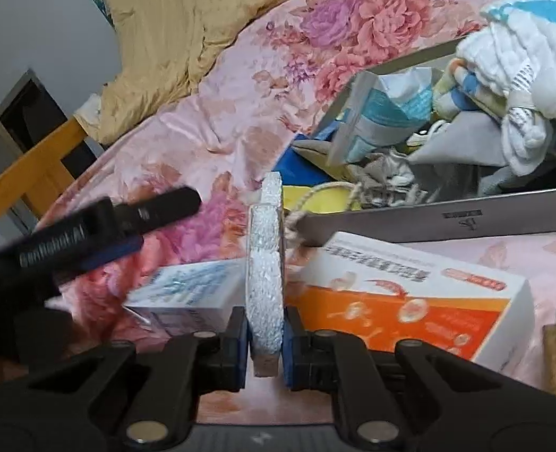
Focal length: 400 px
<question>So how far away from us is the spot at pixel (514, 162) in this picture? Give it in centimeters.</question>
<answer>16.3 centimetres</answer>
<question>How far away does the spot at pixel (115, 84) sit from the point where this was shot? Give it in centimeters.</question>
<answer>84.4 centimetres</answer>
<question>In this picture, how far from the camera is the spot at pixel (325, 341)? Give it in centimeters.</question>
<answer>9.9 centimetres</answer>
